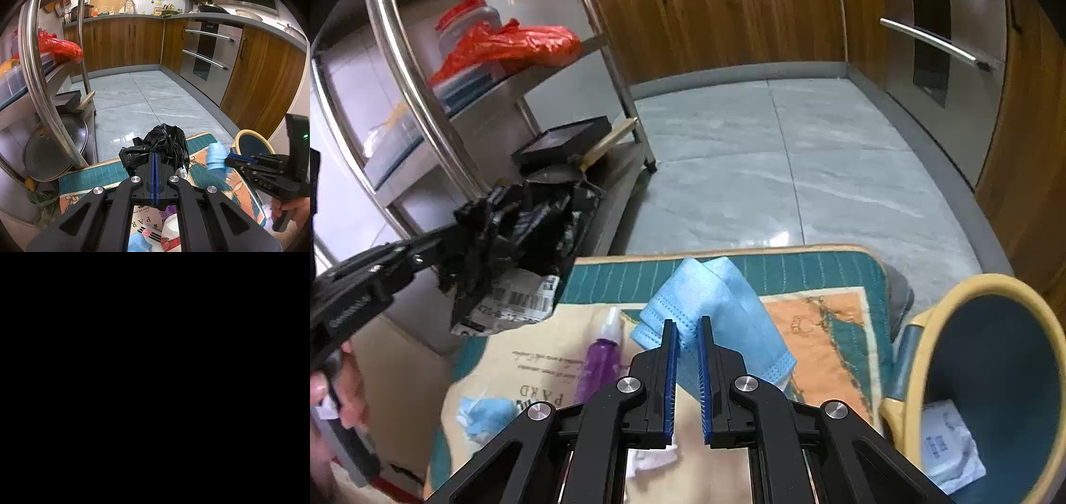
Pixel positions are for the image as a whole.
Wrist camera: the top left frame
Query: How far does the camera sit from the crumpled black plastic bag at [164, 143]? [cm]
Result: 12.8 cm
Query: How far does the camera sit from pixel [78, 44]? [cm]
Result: 42.9 cm
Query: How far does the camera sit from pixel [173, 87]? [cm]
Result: 118.2 cm
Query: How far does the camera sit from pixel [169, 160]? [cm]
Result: 12.8 cm
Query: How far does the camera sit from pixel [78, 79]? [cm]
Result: 119.3 cm
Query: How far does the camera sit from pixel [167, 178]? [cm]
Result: 8.2 cm
